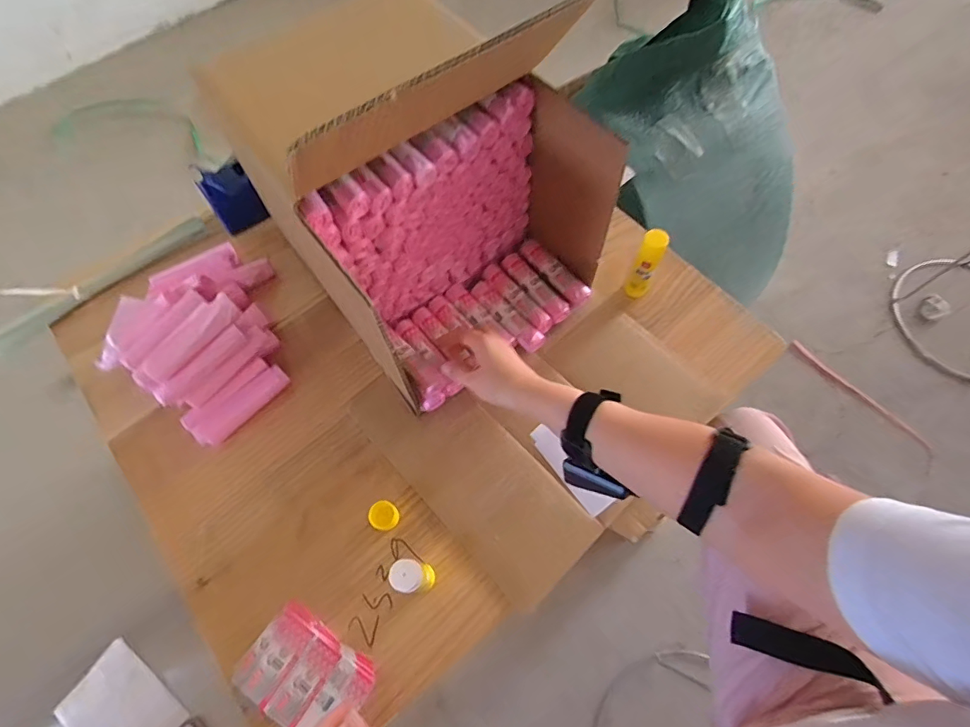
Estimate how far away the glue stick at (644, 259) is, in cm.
63.8
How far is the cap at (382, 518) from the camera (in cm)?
56.6
